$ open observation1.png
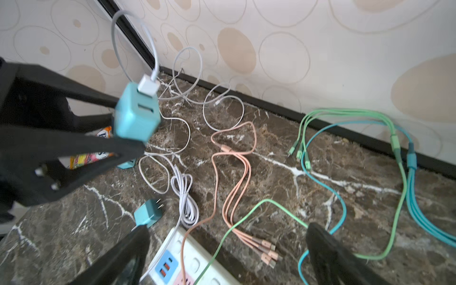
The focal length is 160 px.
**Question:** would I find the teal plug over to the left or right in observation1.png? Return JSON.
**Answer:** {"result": "left"}

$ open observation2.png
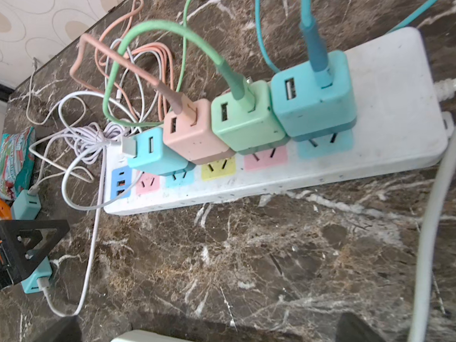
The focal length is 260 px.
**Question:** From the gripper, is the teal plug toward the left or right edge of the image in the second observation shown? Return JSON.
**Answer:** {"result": "left"}

